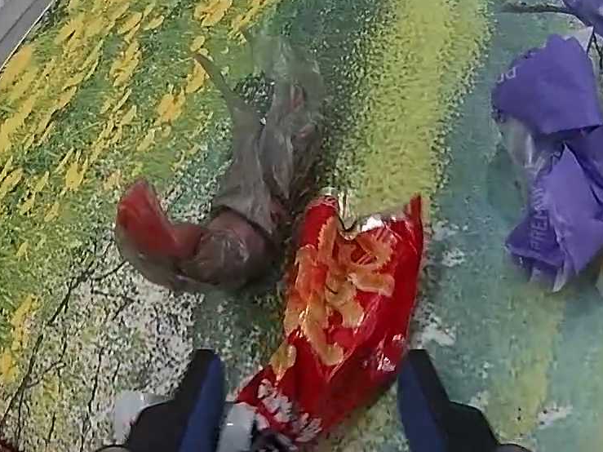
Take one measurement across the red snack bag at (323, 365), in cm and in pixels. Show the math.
True size ≈ 6.6 cm
Endpoints: (293, 447), (380, 215)
Size in pixels = sqrt((380 - 293)^2 + (447 - 215)^2) = 248 px
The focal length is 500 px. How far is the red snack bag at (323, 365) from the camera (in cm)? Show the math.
Distance from the camera = focal length * true size / size in pixels = 500 * 6.6 / 248 = 13.3 cm
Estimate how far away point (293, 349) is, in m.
0.120
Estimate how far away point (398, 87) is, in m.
0.178
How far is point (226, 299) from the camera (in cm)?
15.6
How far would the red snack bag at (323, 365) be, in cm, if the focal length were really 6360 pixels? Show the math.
Distance from the camera = focal length * true size / size in pixels = 6360 * 6.6 / 248 = 169.3 cm
